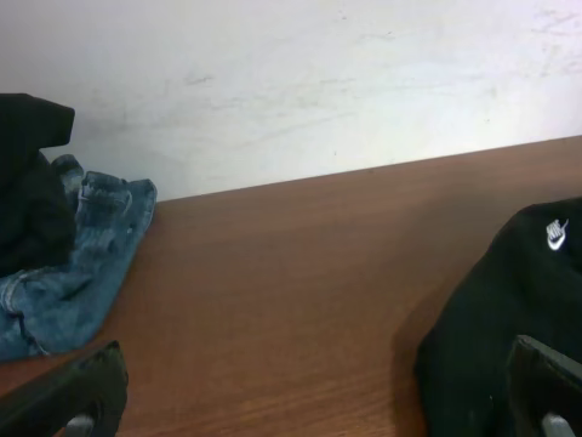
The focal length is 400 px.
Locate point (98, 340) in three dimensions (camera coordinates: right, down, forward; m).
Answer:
(-0.174, 0.111, 0.368)

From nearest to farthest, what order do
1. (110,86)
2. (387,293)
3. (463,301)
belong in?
(463,301)
(387,293)
(110,86)

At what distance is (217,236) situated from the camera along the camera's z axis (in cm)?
51.0

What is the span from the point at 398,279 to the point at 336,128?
29.8cm

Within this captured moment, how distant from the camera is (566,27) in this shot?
0.576m

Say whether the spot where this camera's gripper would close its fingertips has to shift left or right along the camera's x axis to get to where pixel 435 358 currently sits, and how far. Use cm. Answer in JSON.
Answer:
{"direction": "right", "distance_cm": 9.9}

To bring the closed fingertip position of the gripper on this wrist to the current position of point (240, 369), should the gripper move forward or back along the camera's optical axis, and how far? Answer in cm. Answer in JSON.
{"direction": "forward", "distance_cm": 22.2}

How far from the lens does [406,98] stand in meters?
0.597

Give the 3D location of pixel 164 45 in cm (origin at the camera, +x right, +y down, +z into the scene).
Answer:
(-16.5, -22.7, 52.8)

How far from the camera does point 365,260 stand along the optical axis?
425mm

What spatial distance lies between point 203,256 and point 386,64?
14.85 inches

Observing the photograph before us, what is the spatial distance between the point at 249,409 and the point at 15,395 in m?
0.240

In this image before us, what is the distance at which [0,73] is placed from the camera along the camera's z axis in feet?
1.722

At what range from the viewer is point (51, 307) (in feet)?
1.134

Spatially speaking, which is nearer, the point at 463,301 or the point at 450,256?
the point at 463,301

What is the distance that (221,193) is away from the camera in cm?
62.3

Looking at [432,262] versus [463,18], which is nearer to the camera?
[432,262]

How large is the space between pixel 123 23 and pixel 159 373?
0.430 m

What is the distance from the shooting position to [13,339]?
33.6 centimetres

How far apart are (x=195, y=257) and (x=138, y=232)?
0.091m

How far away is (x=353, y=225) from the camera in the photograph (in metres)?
0.493

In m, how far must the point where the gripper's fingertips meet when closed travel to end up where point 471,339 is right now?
0.230

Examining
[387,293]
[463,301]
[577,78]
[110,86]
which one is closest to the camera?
[463,301]

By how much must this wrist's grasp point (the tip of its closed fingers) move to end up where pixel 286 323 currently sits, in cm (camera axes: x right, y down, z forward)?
(-0.9, 6.1, 26.1)

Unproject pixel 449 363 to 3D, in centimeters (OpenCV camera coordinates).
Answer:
(11.2, 10.3, 27.0)

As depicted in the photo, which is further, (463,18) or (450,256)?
(463,18)

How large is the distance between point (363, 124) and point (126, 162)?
35.8 cm
